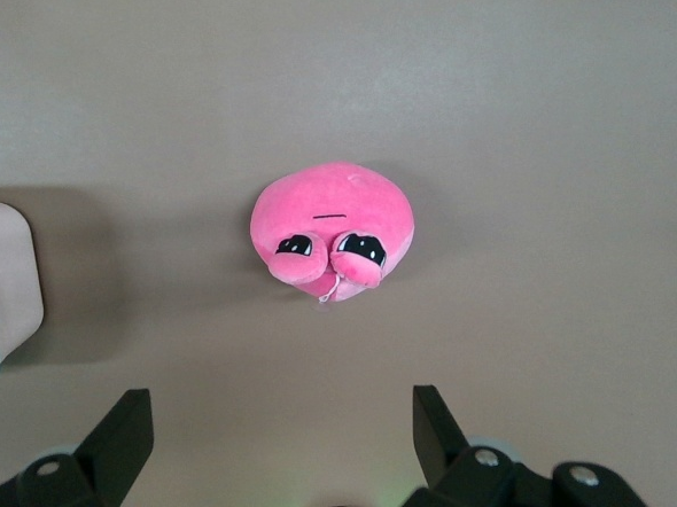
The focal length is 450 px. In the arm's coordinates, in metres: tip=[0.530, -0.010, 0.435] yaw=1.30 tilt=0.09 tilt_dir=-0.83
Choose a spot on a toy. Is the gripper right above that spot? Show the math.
Toy: pixel (334, 223)
Spot straight below the gripper: (311, 244)
Error right in the picture ≈ 0.023 m
Error up in the picture ≈ 0.014 m
Picture right, in the arm's axes = (cos(yaw), sin(yaw)) = (cos(1.30), sin(1.30)) = (0.267, 0.964)
Picture up, in the arm's axes = (-sin(yaw), cos(yaw)) = (-0.964, 0.267)
Move = error right * picture right + error up * picture up = 0.023 * (0.267, 0.964) + 0.014 * (-0.964, 0.267) = (-0.007, 0.026) m
New position = tip + move = (0.530, -0.010) + (-0.007, 0.026) = (0.523, 0.016) m
Distance to move = sqrt((-0.007)^2 + 0.026^2) = 0.027 m
Lined up (within 0.02 m)? 0.027 >= 0.02, so no
